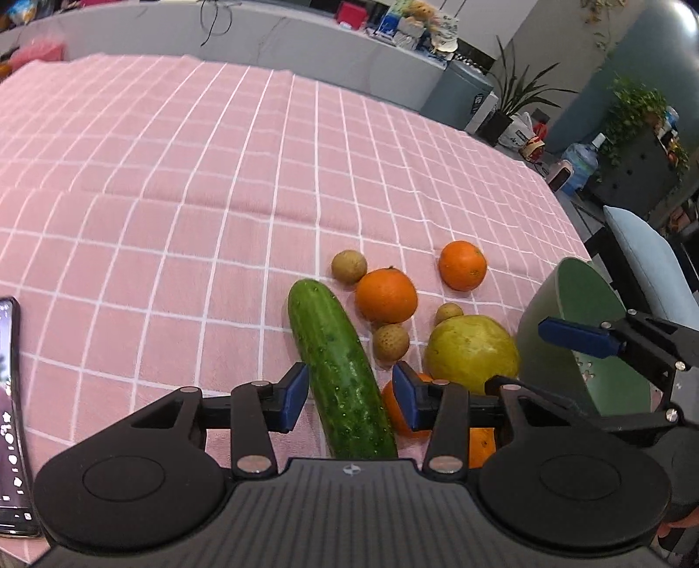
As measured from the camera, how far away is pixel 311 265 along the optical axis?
259 mm

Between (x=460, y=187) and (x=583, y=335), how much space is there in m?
0.312

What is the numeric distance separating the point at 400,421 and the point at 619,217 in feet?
2.537

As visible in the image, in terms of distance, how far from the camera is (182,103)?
0.317 m

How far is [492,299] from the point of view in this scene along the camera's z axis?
32.1cm

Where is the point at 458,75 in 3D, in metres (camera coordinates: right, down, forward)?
(0.517, -1.015, 1.236)

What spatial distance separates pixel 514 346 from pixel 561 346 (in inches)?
1.39

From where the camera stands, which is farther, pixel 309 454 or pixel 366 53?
pixel 366 53

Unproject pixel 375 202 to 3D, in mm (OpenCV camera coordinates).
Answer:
(27, -91, 332)

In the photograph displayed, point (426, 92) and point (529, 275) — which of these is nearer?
point (529, 275)

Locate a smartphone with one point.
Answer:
(11, 415)

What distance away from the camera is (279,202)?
283 millimetres

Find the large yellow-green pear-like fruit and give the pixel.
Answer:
[472, 354]

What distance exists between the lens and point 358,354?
0.628 ft

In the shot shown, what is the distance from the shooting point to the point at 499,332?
21.0 cm

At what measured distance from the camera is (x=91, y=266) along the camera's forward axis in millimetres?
183

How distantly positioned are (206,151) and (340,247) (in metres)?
0.172

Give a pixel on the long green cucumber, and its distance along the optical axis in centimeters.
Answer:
[338, 372], 18.1 centimeters

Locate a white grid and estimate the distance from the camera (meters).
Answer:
[174, 196], 0.243 meters

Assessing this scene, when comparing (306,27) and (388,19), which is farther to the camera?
(388,19)

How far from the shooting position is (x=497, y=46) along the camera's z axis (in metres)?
1.420
